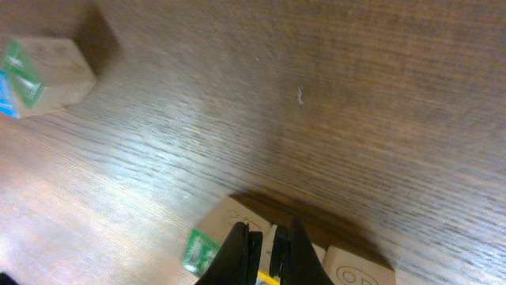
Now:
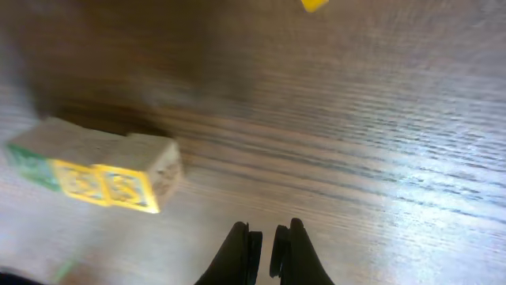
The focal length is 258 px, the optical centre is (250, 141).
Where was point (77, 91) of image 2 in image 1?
[284, 184]
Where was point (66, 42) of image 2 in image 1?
[309, 135]
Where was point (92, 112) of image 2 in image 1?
[286, 209]
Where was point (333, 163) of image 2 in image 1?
out of view
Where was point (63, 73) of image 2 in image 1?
[278, 162]
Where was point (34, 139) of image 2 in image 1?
[213, 225]
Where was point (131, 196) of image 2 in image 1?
out of view
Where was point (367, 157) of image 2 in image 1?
out of view
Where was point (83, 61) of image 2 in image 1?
[318, 159]
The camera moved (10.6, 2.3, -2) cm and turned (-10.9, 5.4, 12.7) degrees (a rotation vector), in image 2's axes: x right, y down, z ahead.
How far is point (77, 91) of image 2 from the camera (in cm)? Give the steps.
Match in image 1: (284, 184)
Lens distortion: small
Corrected for the turn = (284, 184) rotated by (10.9, -5.4, -12.7) degrees = (262, 129)
Shift in x = 262 - 77 = 185 px
Pixels from centre = 262 - 250 = 12 px
Depth = (focal length * move right - pixels from centre * move ahead) / shift = (258 * 10.6 - 12 * (-2)) / 185 = (2734.8 - (-24)) / 185 = 2758.8 / 185 = 14.9 cm
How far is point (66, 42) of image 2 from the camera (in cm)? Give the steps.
Match in image 1: (309, 135)
Lens distortion: small
Corrected for the turn = (309, 135) rotated by (10.9, -5.4, -12.7) degrees = (277, 76)
Shift in x = 277 - 66 = 211 px
Pixels from centre = 277 - 250 = 27 px
Depth = (focal length * move right - pixels from centre * move ahead) / shift = (258 * 10.6 - 27 * (-2)) / 211 = (2734.8 - (-54)) / 211 = 2788.8 / 211 = 13.2 cm
